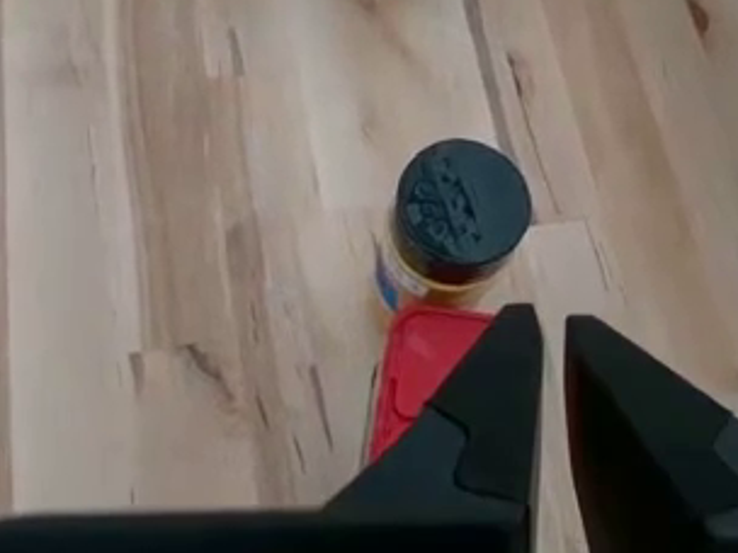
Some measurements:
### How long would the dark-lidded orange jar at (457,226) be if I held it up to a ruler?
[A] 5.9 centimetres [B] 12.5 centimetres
A

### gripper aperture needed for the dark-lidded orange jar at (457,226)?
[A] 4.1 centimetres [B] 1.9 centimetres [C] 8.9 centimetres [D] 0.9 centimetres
A

